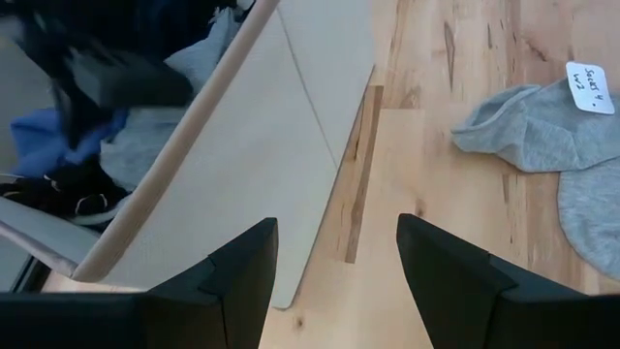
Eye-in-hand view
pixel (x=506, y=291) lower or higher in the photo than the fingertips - Lower
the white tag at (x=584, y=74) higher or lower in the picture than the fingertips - Higher
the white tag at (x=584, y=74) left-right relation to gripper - Right
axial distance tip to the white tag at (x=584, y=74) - 19.3 cm
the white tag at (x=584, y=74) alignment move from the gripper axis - 22.9 cm to the right / 4.8 cm up
